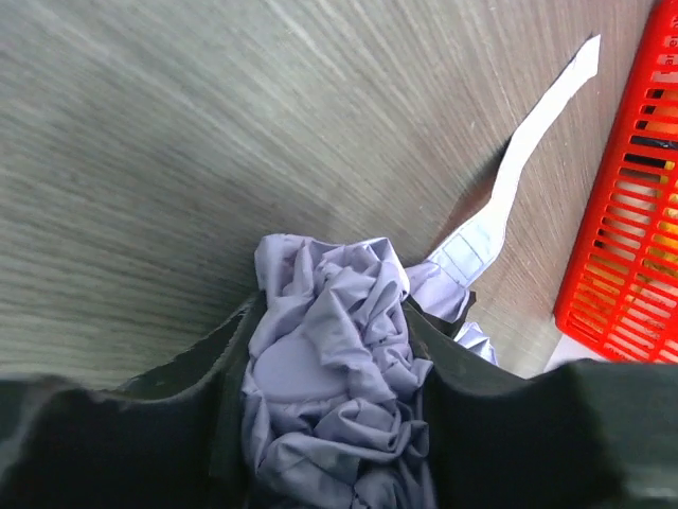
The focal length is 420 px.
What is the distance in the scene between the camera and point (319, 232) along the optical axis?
0.162m

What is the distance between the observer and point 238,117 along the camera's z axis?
11.9 cm

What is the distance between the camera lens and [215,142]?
0.117 m

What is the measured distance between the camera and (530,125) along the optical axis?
0.266 meters

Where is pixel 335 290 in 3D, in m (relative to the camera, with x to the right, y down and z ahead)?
(-0.001, 0.009, 0.112)

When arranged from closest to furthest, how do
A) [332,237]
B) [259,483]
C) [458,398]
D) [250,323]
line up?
[458,398] → [259,483] → [250,323] → [332,237]

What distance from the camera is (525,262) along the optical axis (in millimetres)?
373

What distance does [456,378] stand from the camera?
76 mm

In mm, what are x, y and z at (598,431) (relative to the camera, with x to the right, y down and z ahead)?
(22, 15, 35)

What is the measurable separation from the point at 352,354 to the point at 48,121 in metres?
0.085

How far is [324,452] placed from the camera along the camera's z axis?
0.088 m

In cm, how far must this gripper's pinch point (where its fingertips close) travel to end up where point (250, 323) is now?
4.0

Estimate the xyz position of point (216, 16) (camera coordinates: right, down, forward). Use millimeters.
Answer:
(-31, -61, 104)

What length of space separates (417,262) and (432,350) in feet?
0.446

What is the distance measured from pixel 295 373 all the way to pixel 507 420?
0.203 feet

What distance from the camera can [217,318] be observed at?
5.56 inches

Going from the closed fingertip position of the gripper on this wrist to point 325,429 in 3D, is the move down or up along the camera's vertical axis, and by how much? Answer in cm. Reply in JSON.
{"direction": "down", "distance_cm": 2.1}

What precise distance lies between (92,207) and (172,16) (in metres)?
0.049

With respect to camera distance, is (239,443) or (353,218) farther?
(353,218)

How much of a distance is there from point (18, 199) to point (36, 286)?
0.021 meters

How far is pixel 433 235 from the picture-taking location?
0.753ft

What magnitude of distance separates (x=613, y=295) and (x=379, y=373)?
47.5 cm

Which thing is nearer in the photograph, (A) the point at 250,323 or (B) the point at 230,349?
(B) the point at 230,349

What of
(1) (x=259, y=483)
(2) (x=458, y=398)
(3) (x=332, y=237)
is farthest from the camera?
(3) (x=332, y=237)

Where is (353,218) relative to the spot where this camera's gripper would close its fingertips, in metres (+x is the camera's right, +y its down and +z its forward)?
(0.009, -0.034, 0.024)

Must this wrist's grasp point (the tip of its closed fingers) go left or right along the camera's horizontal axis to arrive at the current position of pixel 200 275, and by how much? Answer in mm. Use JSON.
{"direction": "left", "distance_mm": 40}

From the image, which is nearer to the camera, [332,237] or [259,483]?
[259,483]
